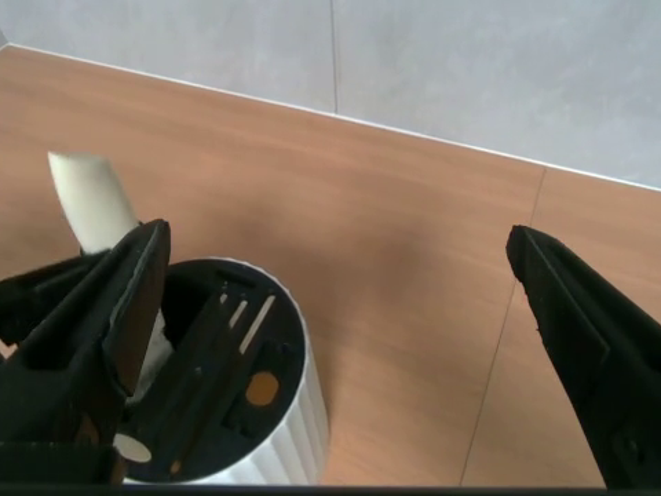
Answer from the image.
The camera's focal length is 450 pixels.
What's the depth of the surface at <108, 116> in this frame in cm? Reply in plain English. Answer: The image puts the surface at <108, 116> at a depth of 81.3 cm.
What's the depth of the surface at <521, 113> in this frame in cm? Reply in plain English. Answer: The image puts the surface at <521, 113> at a depth of 62.8 cm.
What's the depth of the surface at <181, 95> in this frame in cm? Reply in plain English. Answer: The image puts the surface at <181, 95> at a depth of 83.0 cm.
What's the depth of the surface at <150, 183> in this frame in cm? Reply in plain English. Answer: The image puts the surface at <150, 183> at a depth of 69.1 cm.
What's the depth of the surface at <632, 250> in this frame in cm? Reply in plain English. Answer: The image puts the surface at <632, 250> at a depth of 56.9 cm.
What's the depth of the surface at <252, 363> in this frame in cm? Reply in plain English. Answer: The image puts the surface at <252, 363> at a depth of 26.4 cm.
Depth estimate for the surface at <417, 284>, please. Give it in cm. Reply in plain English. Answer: Seen from the camera, the surface at <417, 284> lies at a depth of 54.8 cm.
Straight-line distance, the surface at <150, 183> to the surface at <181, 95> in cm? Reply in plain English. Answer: Measured in 3D, the distance from the surface at <150, 183> to the surface at <181, 95> is 23.2 cm.
